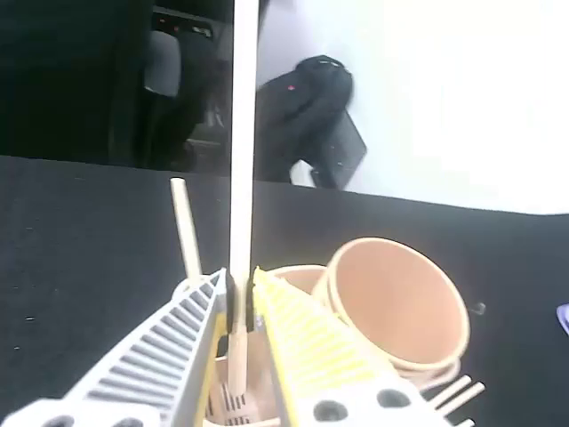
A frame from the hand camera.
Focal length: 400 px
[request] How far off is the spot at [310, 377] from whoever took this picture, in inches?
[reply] The camera is 3.3 in from the spot at [310, 377].
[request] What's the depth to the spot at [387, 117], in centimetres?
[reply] Approximately 89.1 cm.
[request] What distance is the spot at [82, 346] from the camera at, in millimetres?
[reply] The spot at [82, 346] sits about 323 mm away.
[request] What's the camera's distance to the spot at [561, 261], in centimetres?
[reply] About 60.4 cm.
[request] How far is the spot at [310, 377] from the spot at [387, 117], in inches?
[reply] I'd say 34.4 in.
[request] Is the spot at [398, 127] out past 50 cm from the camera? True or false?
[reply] True
